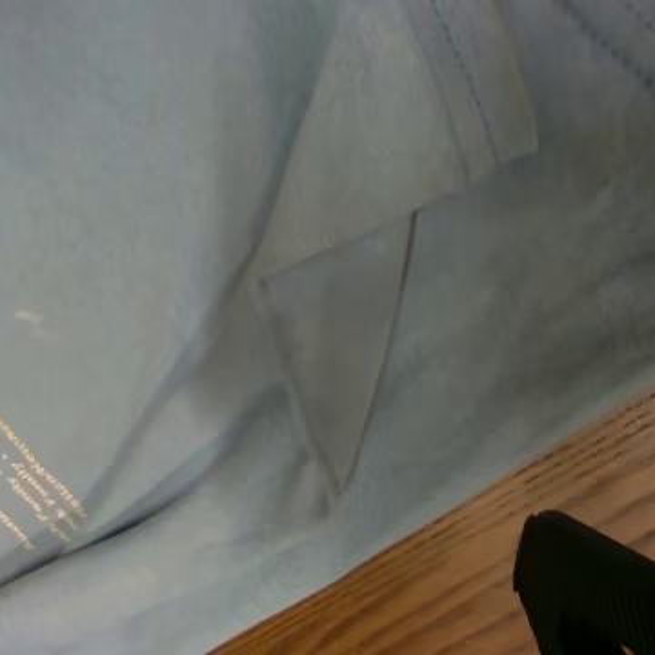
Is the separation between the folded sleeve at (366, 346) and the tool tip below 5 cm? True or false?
False.
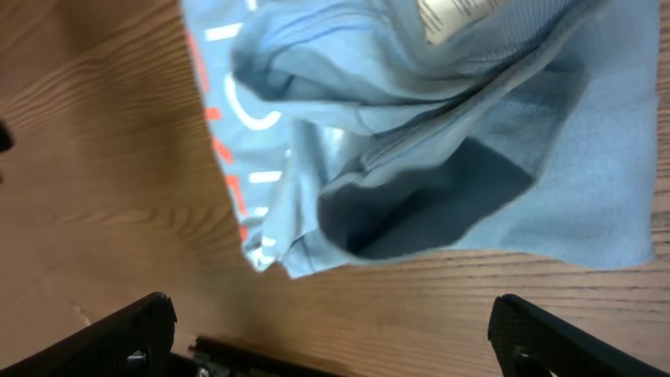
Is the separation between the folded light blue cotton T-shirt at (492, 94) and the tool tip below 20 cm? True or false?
True.
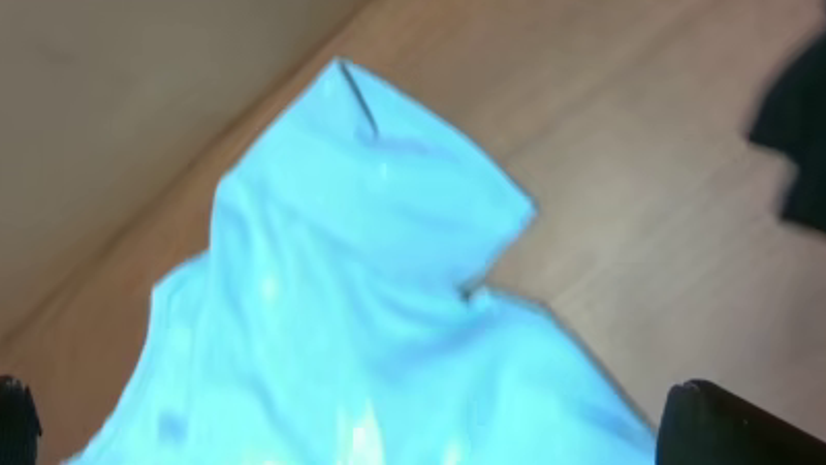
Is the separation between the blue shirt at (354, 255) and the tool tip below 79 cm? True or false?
True.
